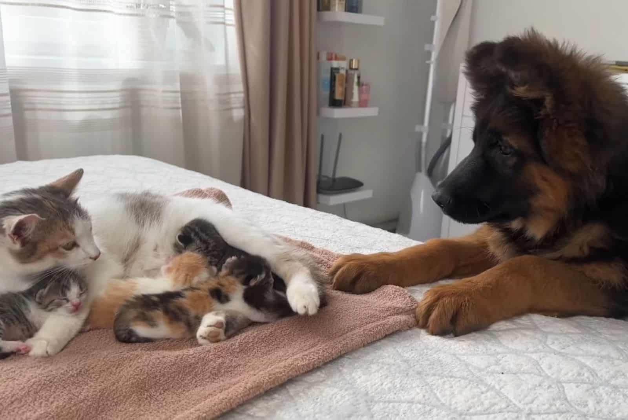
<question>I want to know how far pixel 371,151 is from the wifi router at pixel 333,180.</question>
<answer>1.0 ft</answer>
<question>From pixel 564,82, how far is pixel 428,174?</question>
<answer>5.2 ft</answer>
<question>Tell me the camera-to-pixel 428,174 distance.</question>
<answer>8.7 ft</answer>
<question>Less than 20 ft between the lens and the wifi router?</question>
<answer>yes</answer>
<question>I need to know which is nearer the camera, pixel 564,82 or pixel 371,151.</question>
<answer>pixel 564,82</answer>
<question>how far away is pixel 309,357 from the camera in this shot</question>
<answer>3.0 ft</answer>
